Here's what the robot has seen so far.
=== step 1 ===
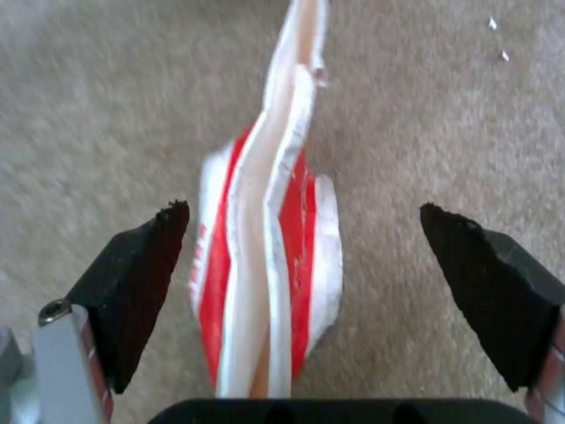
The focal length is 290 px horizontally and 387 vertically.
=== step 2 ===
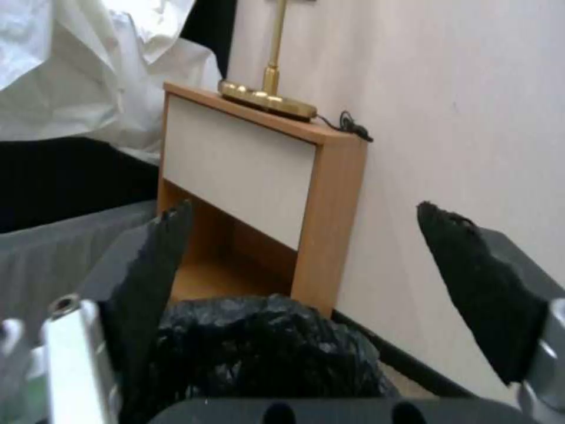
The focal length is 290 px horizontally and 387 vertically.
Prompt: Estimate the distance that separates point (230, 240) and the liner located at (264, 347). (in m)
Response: 0.766

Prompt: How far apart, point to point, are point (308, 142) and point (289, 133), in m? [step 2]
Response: 0.036

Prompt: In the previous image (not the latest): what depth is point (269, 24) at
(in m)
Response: 0.235

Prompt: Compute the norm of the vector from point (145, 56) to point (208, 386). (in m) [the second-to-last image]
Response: 0.182

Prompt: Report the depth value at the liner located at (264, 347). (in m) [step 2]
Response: 0.200

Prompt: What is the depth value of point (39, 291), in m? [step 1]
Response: 0.147

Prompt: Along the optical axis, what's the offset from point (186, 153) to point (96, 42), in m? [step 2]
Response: -0.164

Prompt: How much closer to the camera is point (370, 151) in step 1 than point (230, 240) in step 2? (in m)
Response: 0.754

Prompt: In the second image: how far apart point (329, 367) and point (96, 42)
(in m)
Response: 0.519

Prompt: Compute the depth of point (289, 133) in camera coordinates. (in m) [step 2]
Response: 0.494

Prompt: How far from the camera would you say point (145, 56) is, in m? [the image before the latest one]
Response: 0.214

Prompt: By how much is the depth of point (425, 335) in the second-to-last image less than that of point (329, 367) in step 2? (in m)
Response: 0.040

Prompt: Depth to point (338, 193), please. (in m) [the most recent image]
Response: 0.621

